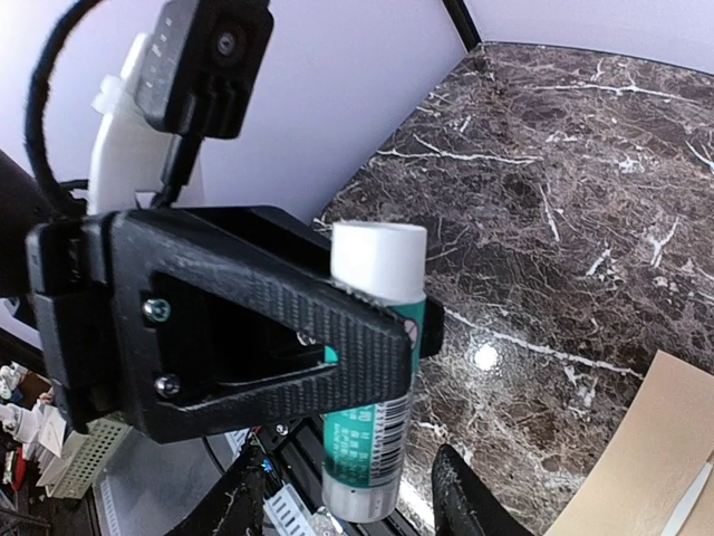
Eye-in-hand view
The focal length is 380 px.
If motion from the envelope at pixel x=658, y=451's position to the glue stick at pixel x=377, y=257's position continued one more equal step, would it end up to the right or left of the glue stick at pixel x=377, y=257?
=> left
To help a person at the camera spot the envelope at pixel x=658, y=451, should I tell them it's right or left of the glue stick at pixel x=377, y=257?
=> right
